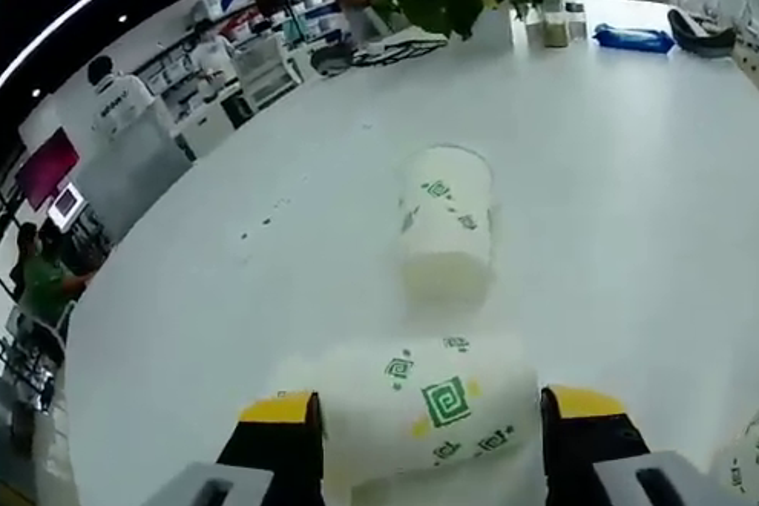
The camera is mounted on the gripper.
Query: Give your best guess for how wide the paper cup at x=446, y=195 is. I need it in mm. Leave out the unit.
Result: 52
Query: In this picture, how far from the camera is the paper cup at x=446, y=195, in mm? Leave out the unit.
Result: 188
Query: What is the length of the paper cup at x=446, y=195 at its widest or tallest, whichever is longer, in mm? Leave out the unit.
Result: 100
